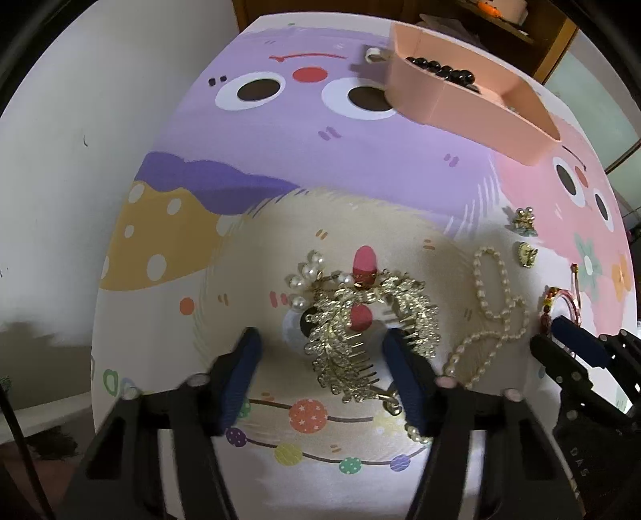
- What is the distance between the camera and the spot at [416, 148] in cm? Just the number.
= 15.5
- In this photo, does the spot at [291, 403] lie less than 20 centimetres from the point the shot was taken from?
= Yes.
- The spot at [323, 350] is it farther from camera than the spot at [411, 124]?
= No.
- The spot at [146, 361] — depth in cm? Just the number.
= 12.1
- Depth check: which is nearer the camera, the spot at [299, 482] or the spot at [344, 142]?
= spot at [299, 482]
